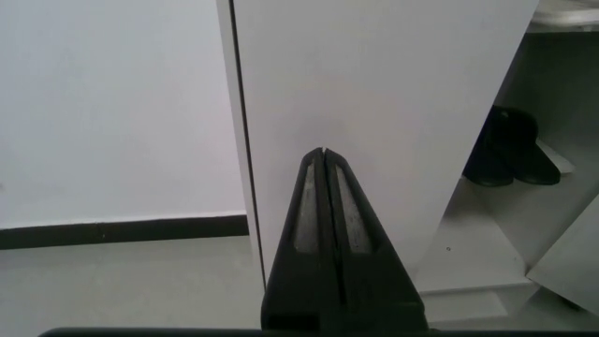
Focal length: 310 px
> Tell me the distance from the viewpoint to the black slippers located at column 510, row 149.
0.429 metres
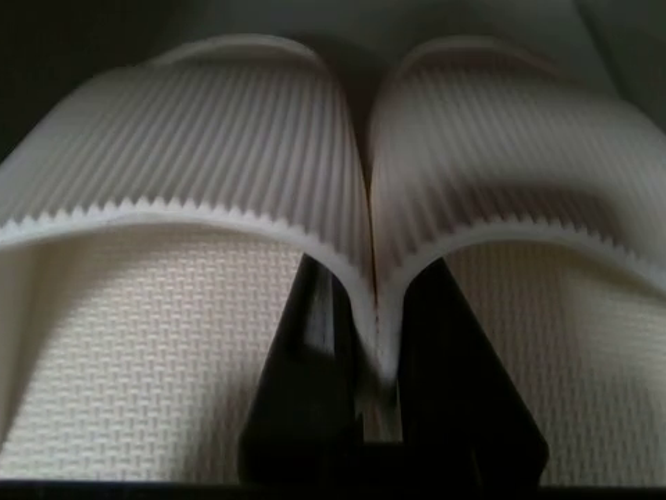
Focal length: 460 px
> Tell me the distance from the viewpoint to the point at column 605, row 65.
0.244 metres
